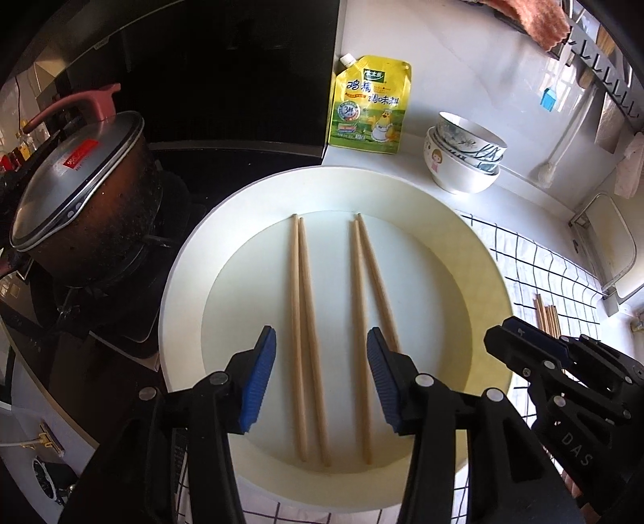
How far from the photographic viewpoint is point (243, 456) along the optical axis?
129 mm

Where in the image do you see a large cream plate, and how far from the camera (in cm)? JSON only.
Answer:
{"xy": [475, 258], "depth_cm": 21.5}

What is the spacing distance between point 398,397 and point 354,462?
137 mm

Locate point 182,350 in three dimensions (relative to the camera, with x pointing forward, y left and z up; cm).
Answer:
(15.9, 10.5, -6.0)

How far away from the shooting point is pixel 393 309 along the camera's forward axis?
8.84 inches

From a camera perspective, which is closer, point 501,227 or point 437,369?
point 437,369

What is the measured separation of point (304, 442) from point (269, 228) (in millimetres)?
209

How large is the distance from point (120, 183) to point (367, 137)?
1.216 feet

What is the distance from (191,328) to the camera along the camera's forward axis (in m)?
0.18

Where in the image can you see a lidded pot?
[85, 194]

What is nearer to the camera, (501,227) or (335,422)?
(335,422)

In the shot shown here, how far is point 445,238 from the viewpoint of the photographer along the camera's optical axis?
241 mm

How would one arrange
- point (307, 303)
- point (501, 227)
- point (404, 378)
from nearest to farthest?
point (404, 378) → point (307, 303) → point (501, 227)

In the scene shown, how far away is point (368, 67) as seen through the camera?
0.966 ft

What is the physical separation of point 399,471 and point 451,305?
170mm

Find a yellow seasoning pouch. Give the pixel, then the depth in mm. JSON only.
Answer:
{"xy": [370, 105], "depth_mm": 340}

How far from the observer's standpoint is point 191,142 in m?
0.38

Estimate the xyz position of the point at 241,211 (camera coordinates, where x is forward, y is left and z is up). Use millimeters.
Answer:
(219, 76, 56)

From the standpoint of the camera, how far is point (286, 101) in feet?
1.01

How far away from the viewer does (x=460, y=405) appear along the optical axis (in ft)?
0.21
